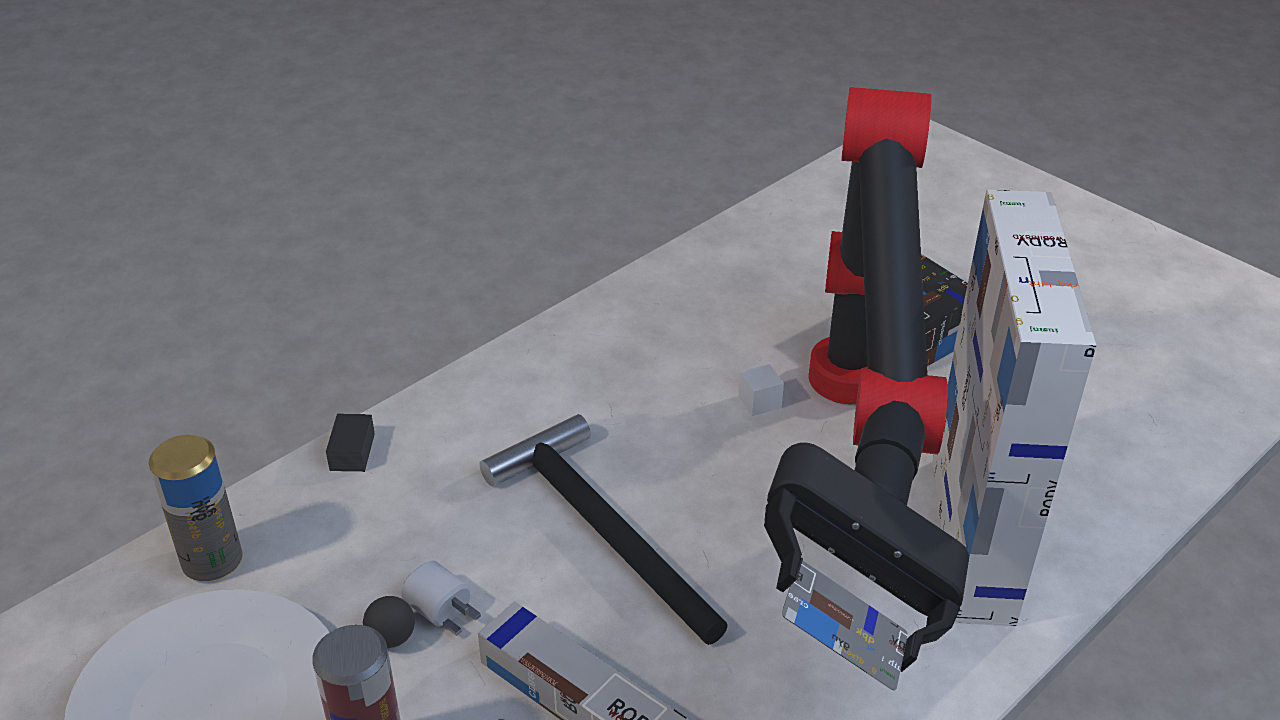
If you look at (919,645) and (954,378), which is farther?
(954,378)

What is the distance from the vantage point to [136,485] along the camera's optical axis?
8.246 feet

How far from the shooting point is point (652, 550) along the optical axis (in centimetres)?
118.9

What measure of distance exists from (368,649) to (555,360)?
0.51 metres

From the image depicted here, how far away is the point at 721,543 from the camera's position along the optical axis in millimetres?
1227

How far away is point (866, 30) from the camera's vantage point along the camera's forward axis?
394.7cm

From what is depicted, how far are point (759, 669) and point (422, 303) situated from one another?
194.5cm

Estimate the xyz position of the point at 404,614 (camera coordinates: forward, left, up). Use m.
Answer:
(1.117, 0.194, -0.210)

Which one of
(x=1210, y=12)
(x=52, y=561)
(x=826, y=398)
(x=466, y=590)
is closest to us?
(x=466, y=590)

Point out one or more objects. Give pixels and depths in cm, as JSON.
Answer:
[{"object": "charger", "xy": [438, 595], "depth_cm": 113.5}, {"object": "block", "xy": [350, 442], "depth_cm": 128.9}]

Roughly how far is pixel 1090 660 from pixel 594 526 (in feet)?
4.28

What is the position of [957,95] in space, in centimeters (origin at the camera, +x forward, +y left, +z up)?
(365.5, -85.6, 71.3)

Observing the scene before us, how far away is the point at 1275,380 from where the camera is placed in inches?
55.27

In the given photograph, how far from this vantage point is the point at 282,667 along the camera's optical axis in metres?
1.11

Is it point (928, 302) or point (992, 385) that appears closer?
point (992, 385)

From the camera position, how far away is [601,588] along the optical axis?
118.6 cm

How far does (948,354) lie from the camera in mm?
1434

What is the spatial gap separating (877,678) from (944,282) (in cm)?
67.7
